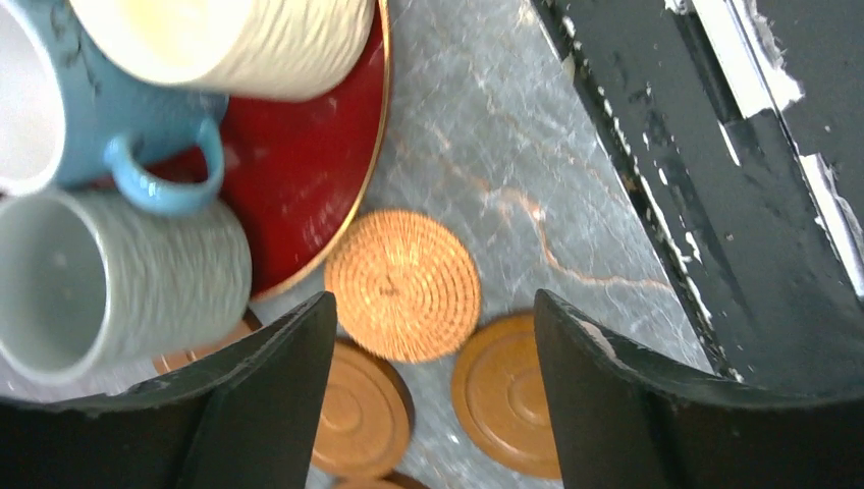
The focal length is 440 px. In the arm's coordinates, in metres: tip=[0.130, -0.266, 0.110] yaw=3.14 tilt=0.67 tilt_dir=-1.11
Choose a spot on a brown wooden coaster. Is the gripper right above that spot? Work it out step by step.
Brown wooden coaster: at (496, 386)
Spot straight below the gripper: (497, 229)
Gap right in the image ~ 0.004 m
Gap up in the image ~ -0.095 m
Image right, in the arm's axes = (cos(yaw), sin(yaw)) = (cos(3.14), sin(3.14)) = (-1.000, 0.002)
Image up, in the arm's axes = (-sin(yaw), cos(yaw)) = (-0.002, -1.000)
Move = gap right * image right + gap up * image up = 0.004 * (-1.000, 0.002) + (-0.095) * (-0.002, -1.000) = (-0.004, 0.095) m
New position = tip + move = (0.130, -0.266) + (-0.004, 0.095) = (0.126, -0.171) m
Length of the move = sqrt((-0.004)**2 + 0.095**2) = 0.095 m
Lined up (within 0.02 m)? 0.095 >= 0.02, so no
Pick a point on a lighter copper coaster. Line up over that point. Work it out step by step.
Lighter copper coaster: at (400, 272)
Spot straight below the gripper: (497, 229)
Gap right in the image ~ -0.054 m
Gap up in the image ~ -0.029 m
Image right, in the arm's axes = (cos(yaw), sin(yaw)) = (cos(3.14), sin(3.14)) = (-1.000, 0.002)
Image up, in the arm's axes = (-sin(yaw), cos(yaw)) = (-0.002, -1.000)
Move = gap right * image right + gap up * image up = -0.054 * (-1.000, 0.002) + (-0.029) * (-0.002, -1.000) = (0.054, 0.029) m
New position = tip + move = (0.130, -0.266) + (0.054, 0.029) = (0.184, -0.237) m
Length of the move = sqrt(0.054**2 + 0.029**2) = 0.061 m
Lined up to begin with (within 0.02 m)? 0.061 >= 0.02, so no
